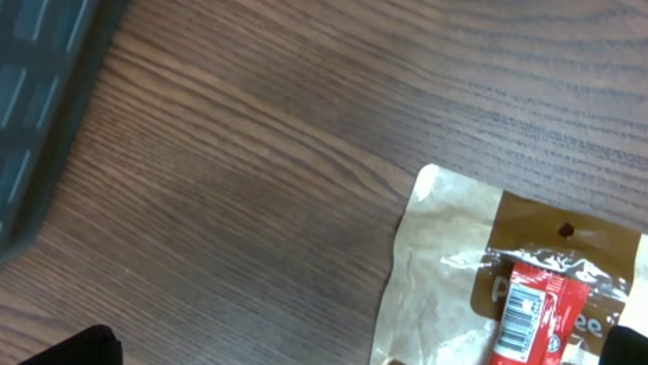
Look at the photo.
depth of the surface at (191, 250): 25.3 centimetres
the surface at (326, 177) range from camera: 24.1 centimetres
farther item, the surface at (351, 330) vs the surface at (506, 343): the surface at (351, 330)
the surface at (641, 297) observed depth: 20.7 centimetres
measured depth of the surface at (248, 174): 24.7 centimetres
Distance (the surface at (326, 177), the surface at (641, 297)): 16.6 centimetres
